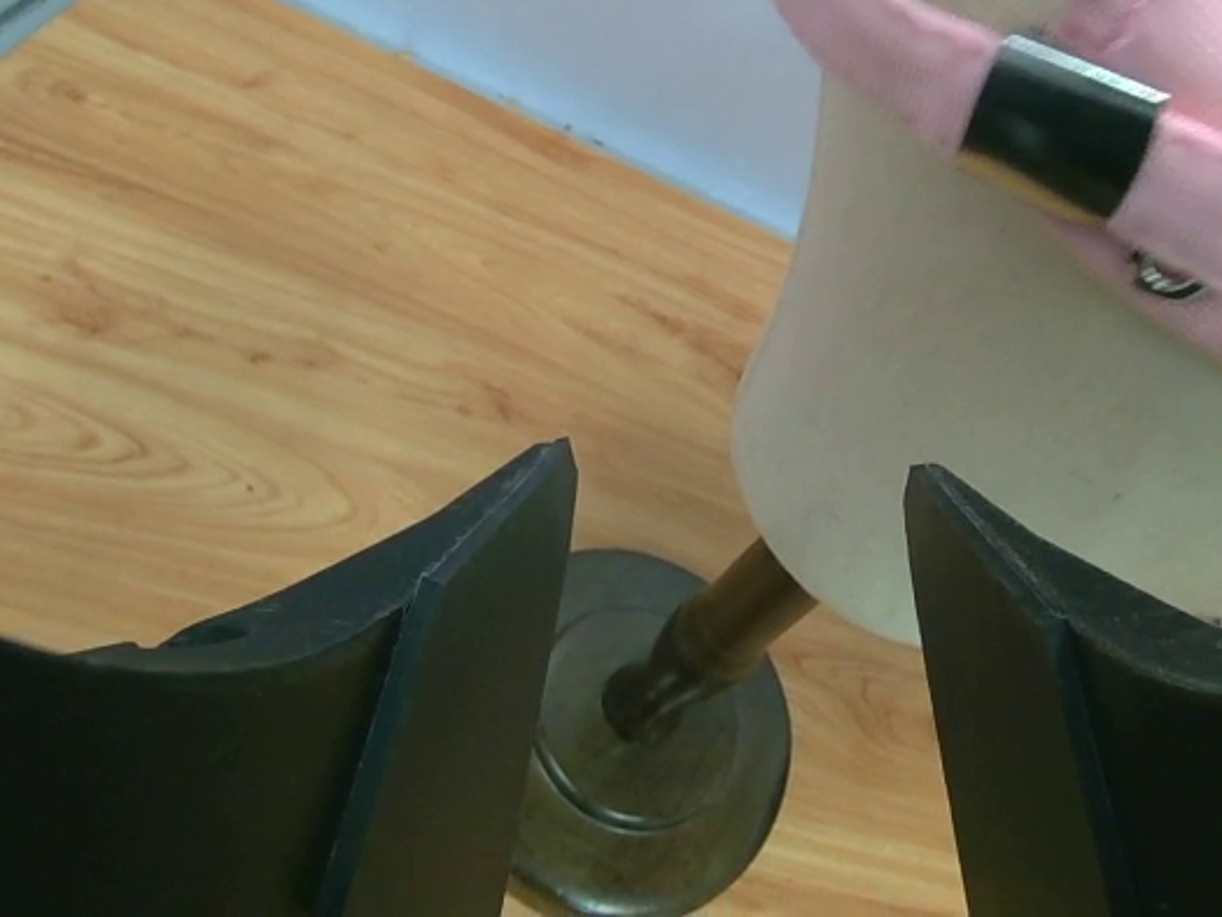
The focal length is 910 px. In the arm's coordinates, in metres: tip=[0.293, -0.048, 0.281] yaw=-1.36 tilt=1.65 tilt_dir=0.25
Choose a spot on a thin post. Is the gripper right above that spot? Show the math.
Thin post: pixel (731, 628)
Where the gripper would land: (380, 893)
Error right in the image ≈ 0.073 m
Error up in the image ≈ 0.064 m
Image right, in the arm's axes = (cos(yaw), sin(yaw)) = (cos(-1.36), sin(-1.36)) = (0.209, -0.978)
Image up, in the arm's axes = (-sin(yaw), cos(yaw)) = (0.978, 0.209)
Move = error right × image right + error up × image up = 0.073 × (0.209, -0.978) + 0.064 × (0.978, 0.209) = (0.078, -0.058) m
Target = tip + move = (0.293, -0.048) + (0.078, -0.058) = (0.371, -0.106) m
Length of the move = √(0.078² + (-0.058)²) = 0.097 m
Lined up (within 0.02 m)? 0.097 ≥ 0.02, so no
